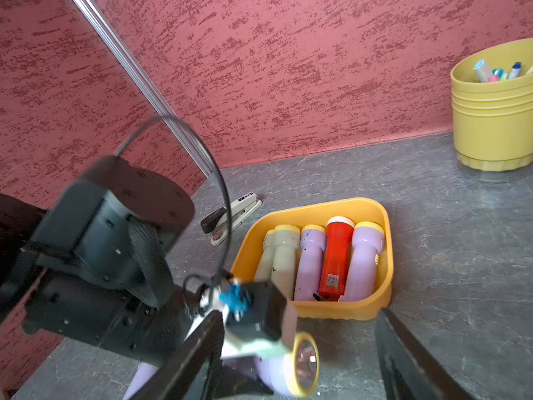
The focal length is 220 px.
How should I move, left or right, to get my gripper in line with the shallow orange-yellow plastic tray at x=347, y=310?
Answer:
right
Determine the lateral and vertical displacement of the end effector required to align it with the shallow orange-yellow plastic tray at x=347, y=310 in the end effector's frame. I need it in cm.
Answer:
It's 5.6 cm to the right and 13.2 cm down.
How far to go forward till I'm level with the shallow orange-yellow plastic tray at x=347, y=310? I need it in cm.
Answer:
11.0 cm in the pointing direction.
